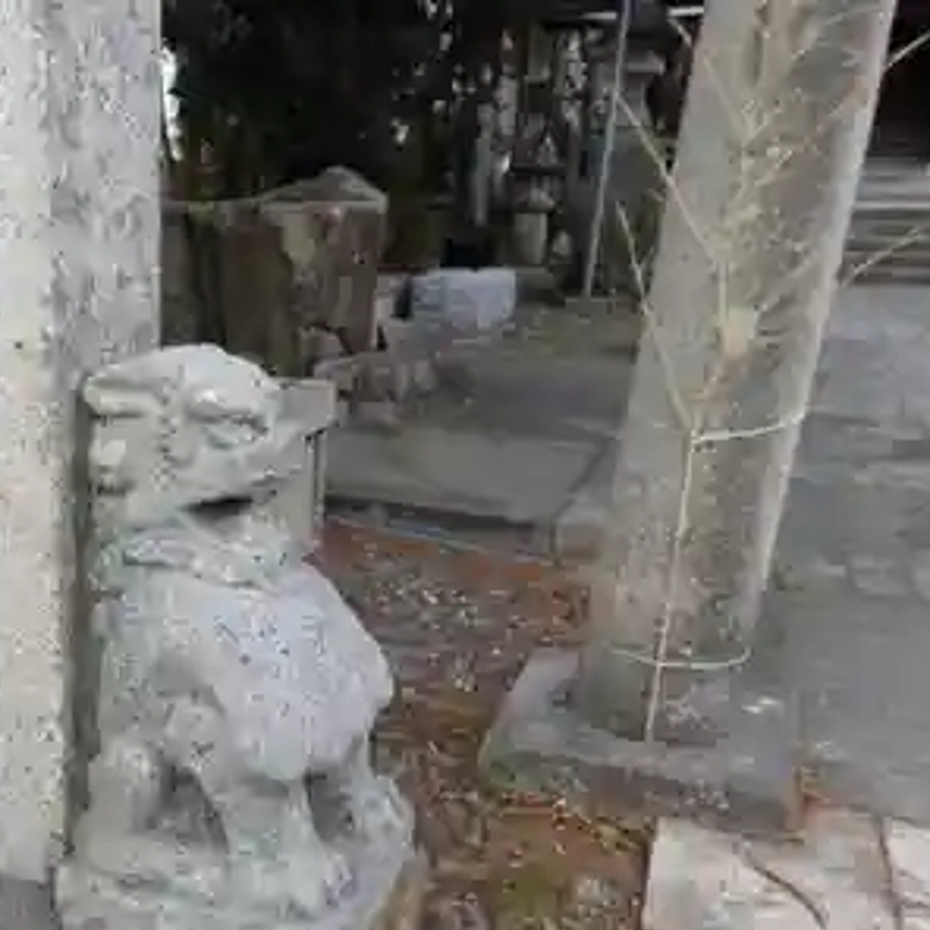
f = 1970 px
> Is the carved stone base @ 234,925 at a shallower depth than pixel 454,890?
yes
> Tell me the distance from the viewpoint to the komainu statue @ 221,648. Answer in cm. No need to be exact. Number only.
178
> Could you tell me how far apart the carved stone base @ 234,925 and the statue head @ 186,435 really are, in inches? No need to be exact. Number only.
18
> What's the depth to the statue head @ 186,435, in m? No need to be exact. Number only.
1.77
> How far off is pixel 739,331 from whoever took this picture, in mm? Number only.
2779
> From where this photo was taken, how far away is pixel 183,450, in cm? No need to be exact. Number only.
178
